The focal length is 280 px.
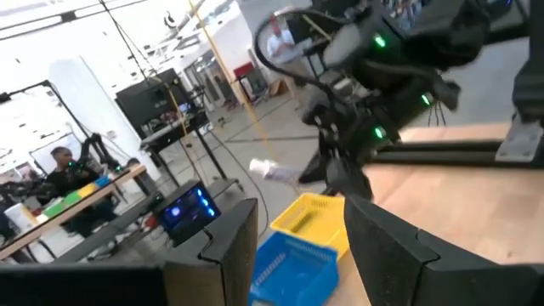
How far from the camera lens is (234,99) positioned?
6.123 meters

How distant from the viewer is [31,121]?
10.274ft

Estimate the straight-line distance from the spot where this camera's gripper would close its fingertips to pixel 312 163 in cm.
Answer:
26.6

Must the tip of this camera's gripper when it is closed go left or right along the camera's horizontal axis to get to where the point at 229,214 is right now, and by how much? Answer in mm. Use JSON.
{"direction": "left", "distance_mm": 24}

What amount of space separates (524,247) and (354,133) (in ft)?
0.885

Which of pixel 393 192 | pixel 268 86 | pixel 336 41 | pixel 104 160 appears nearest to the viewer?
pixel 336 41

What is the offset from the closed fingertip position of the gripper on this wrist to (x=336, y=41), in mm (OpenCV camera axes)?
(55, -139, 178)

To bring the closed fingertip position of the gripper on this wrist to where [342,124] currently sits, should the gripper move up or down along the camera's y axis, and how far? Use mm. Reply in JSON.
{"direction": "up", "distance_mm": 55}

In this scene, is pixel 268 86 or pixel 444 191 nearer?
pixel 444 191

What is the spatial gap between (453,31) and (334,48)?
116 millimetres

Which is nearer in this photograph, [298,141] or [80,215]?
[80,215]

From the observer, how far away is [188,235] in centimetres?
246.4

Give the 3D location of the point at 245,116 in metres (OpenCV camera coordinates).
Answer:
(-0.683, -0.915, 6.511)

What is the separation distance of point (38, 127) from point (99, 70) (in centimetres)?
122.7

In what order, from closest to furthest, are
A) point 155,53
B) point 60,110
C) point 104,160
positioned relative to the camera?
point 104,160
point 60,110
point 155,53

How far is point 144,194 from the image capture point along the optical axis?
2727 millimetres

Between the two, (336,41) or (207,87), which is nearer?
(336,41)

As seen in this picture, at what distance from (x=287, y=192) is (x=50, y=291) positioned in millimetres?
2635

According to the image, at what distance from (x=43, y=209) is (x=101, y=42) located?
283.2cm

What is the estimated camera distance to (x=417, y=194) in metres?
0.523

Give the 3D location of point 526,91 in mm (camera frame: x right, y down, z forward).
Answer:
(386, -98, 416)

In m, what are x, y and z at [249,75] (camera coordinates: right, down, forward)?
(-0.586, -1.909, 6.531)

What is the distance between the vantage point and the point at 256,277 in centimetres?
49.0

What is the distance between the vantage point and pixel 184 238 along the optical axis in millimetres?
2449

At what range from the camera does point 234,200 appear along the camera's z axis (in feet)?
9.925

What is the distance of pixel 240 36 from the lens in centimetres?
632.8
